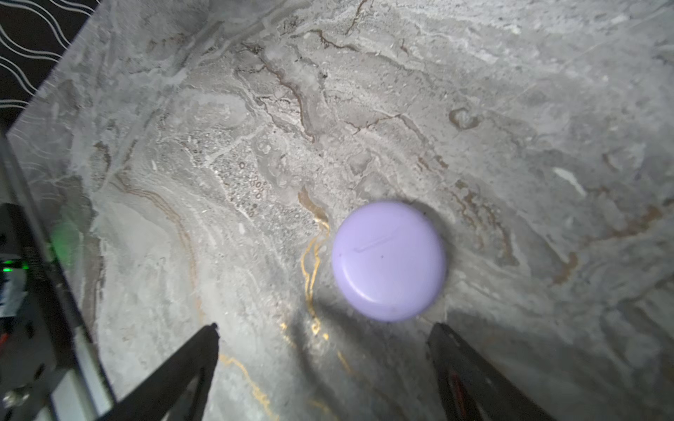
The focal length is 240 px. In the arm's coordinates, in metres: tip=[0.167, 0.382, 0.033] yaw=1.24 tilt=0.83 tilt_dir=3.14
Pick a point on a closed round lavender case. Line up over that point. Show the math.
Closed round lavender case: at (388, 260)
Where the gripper would land: (339, 328)
Error right in the picture ≈ 0.028 m
Error up in the picture ≈ 0.027 m
Picture right, in the arm's axes = (cos(yaw), sin(yaw)) = (cos(1.24), sin(1.24)) = (0.325, 0.946)
Picture up, in the arm's axes = (-sin(yaw), cos(yaw)) = (-0.946, 0.325)
Move = error right × picture right + error up × picture up = 0.028 × (0.325, 0.946) + 0.027 × (-0.946, 0.325) = (-0.016, 0.035) m
Target = tip + move = (0.167, 0.382) + (-0.016, 0.035) = (0.151, 0.417) m
Length of the move = √((-0.016)² + 0.035²) = 0.038 m
Lined up before the move (within 0.02 m)? 0.038 ≥ 0.02, so no
